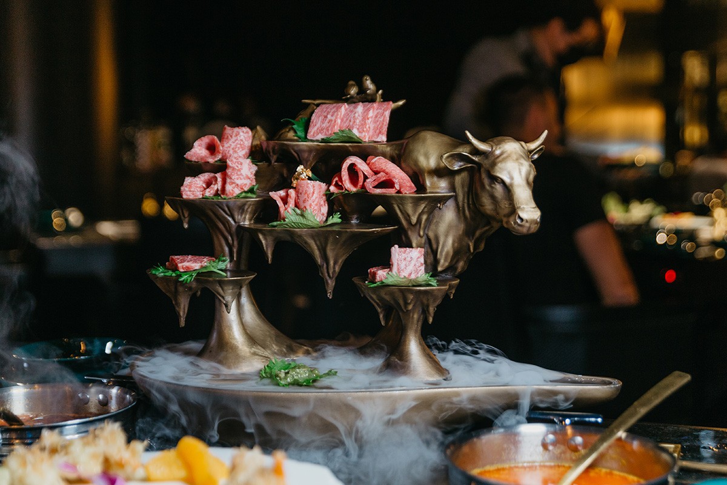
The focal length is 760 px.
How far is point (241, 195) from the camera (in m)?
1.23
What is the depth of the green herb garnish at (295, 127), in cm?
131.2
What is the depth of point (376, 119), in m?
1.25
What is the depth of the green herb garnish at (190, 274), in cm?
120.6
